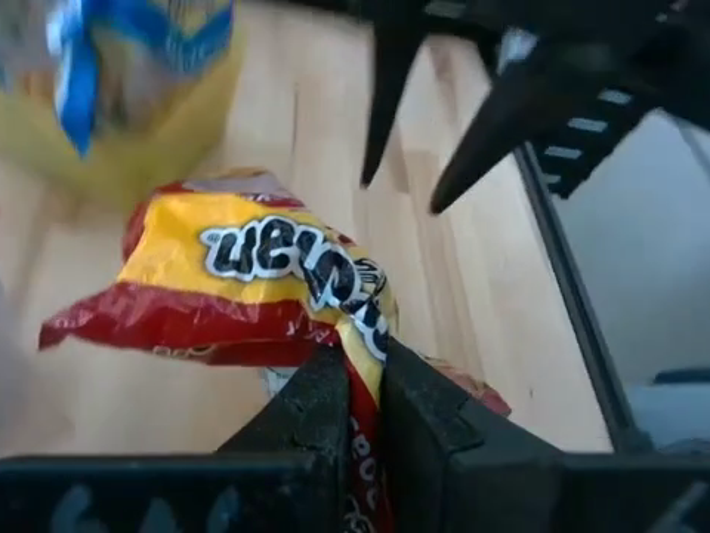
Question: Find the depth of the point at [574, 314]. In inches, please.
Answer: 12.6 inches

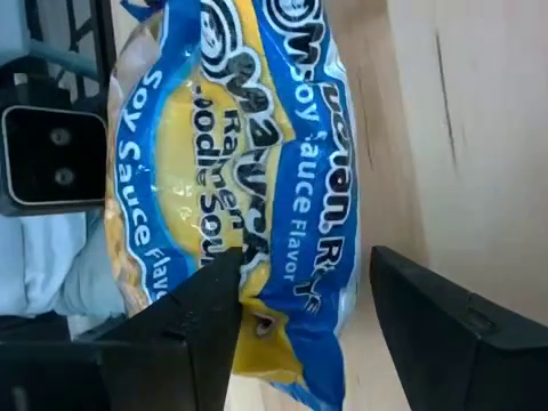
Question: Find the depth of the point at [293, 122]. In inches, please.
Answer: 3.4 inches

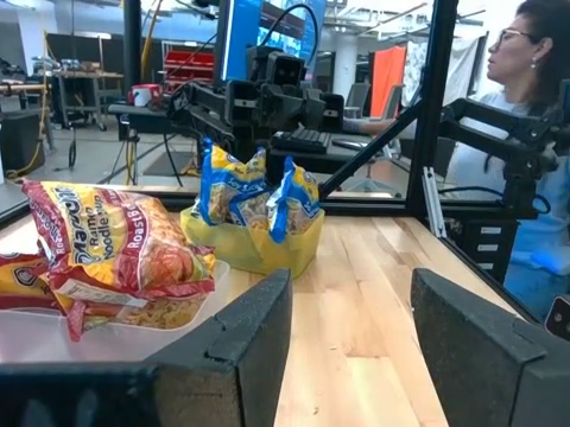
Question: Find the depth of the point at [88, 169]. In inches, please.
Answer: 171.8 inches

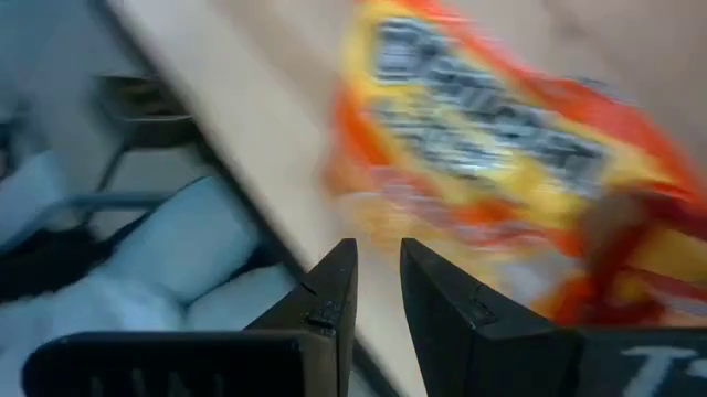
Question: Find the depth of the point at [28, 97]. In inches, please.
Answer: 78.7 inches

